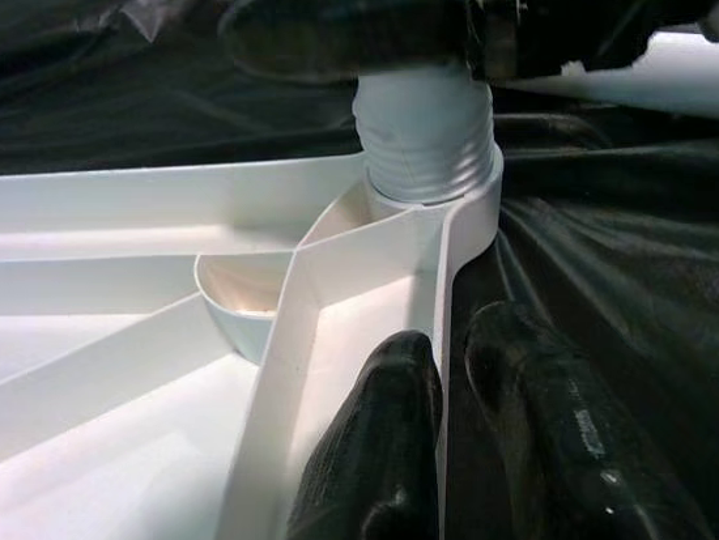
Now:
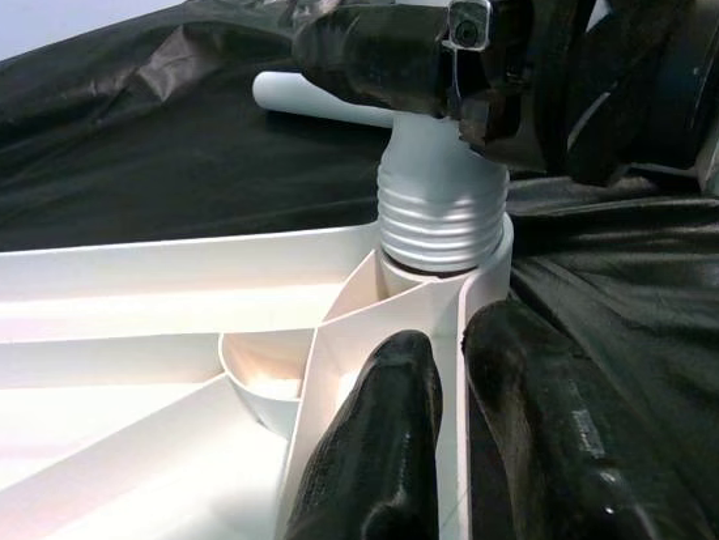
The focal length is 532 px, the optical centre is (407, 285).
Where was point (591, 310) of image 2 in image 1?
[577, 242]
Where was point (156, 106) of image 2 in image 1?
[142, 46]
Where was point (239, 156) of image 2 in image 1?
[226, 94]
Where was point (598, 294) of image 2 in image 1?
[584, 227]
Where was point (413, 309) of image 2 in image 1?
[394, 233]
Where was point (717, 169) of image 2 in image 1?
moved
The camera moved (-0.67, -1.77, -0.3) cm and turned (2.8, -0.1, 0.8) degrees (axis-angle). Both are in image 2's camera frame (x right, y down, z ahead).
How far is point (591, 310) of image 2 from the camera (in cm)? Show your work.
Match in image 1: (577, 242)
Lens distortion: small
Corrected for the turn = (577, 242) rotated by (-2.8, 0.1, -0.8) degrees = (577, 266)
Shift in y = 266 - 310 = -44 px
Pixels from centre = 266 - 285 = -19 px
Depth = (focal length * move down - pixels from centre * move ahead) / shift = (532 * (-1.77) - (-19) * (-0.3)) / (-44) = (-941.64 - 5.7) / (-44) = -947.34 / (-44) = 21.5 cm
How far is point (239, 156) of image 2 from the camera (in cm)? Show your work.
Match in image 1: (226, 94)
Lens distortion: small
Corrected for the turn = (226, 94) rotated by (-2.8, 0.1, -0.8) degrees = (227, 125)
Shift in y = 125 - 156 = -31 px
Pixels from centre = 125 - 285 = -160 px
Depth = (focal length * move down - pixels from centre * move ahead) / shift = (532 * (-1.77) - (-160) * (-0.3)) / (-31) = (-941.64 - 48) / (-31) = -989.64 / (-31) = 31.9 cm
